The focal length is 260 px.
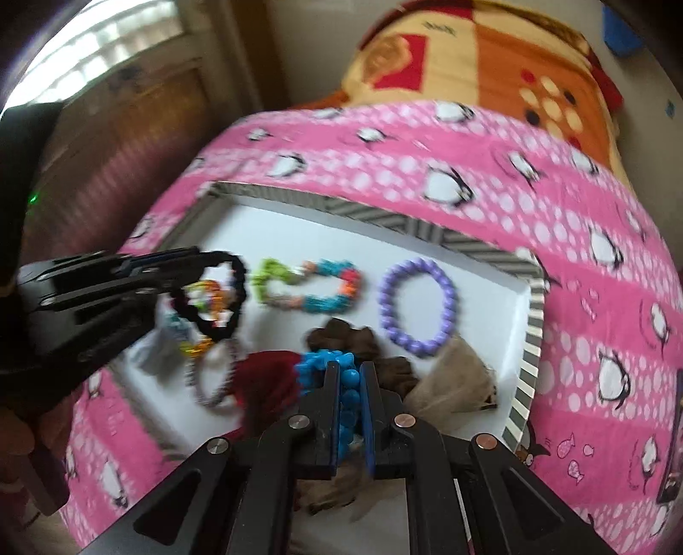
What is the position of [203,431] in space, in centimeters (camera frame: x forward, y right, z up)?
(15.7, -10.3, -9.5)

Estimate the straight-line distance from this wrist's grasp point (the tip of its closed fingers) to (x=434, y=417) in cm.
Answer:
5.1

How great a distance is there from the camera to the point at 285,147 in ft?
1.026

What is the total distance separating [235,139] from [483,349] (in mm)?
451

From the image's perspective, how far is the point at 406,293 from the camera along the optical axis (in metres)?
0.190

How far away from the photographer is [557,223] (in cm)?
19.2

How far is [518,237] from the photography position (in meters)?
0.201

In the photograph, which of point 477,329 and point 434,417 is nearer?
point 434,417

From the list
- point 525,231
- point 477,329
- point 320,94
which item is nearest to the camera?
point 477,329

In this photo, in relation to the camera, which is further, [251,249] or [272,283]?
[251,249]

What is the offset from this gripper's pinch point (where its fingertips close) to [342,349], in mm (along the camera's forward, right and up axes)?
(29, -2, 8)

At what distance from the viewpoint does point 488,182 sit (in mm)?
223

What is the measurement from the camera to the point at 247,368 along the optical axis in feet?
0.528

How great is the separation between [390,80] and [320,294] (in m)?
0.362

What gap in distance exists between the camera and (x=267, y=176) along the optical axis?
0.962 feet

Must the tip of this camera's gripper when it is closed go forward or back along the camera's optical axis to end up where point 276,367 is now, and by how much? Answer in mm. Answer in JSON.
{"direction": "forward", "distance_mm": 32}

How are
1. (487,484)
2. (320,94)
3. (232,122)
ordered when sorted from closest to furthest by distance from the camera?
(487,484)
(232,122)
(320,94)

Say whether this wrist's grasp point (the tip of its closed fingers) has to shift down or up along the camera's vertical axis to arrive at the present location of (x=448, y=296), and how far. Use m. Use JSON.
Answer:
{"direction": "up", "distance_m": 0.041}

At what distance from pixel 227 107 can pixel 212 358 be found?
63.0cm

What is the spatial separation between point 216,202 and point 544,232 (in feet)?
1.153

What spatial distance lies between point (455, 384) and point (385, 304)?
0.263 feet

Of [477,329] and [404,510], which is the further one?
[477,329]

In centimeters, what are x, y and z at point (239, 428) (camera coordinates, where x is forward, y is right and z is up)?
(14.5, -6.6, -8.0)

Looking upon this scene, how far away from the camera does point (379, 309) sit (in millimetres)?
186

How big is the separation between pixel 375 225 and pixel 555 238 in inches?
7.15

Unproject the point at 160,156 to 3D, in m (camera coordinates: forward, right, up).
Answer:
(0.388, -0.384, 0.306)

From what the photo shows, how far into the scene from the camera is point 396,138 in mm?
270
